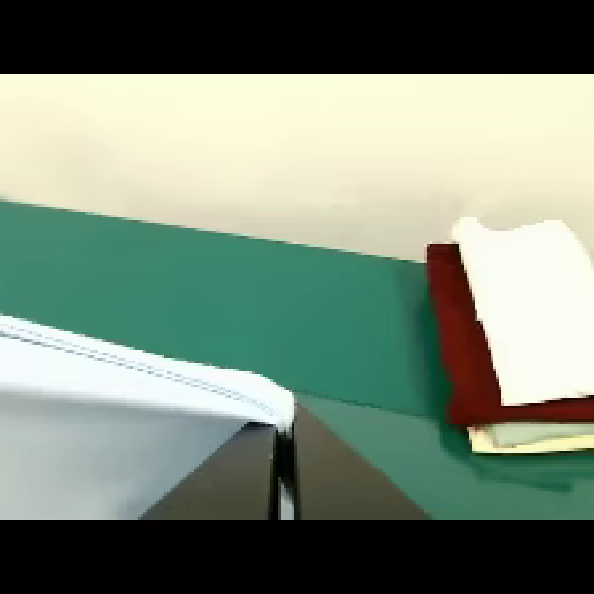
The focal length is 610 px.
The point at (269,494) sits 11 cm from the camera.
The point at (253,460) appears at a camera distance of 13 cm.
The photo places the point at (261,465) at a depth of 13 cm.
